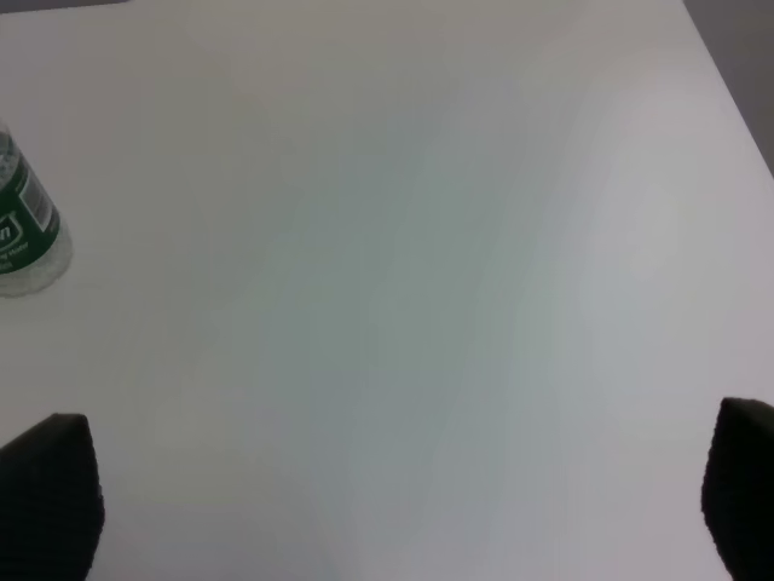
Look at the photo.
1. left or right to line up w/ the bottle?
left
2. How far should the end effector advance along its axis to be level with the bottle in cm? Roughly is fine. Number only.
28
